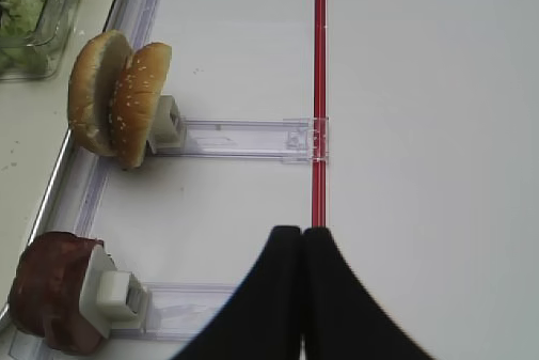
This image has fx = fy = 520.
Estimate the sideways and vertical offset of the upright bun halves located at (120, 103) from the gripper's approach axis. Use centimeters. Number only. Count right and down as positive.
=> [-11.5, 3.7]
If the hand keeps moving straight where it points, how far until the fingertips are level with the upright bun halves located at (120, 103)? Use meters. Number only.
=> 0.218
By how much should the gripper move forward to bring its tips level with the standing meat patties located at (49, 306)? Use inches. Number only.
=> 4.8
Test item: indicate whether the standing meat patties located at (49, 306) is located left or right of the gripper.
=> left
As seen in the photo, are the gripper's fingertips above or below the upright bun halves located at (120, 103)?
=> below
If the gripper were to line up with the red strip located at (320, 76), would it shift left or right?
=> right
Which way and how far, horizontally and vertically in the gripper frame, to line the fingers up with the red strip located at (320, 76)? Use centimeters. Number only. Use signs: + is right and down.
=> [1.8, 5.3]
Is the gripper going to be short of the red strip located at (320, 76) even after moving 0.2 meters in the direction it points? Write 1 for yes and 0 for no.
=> 1
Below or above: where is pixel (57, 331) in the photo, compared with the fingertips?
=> below
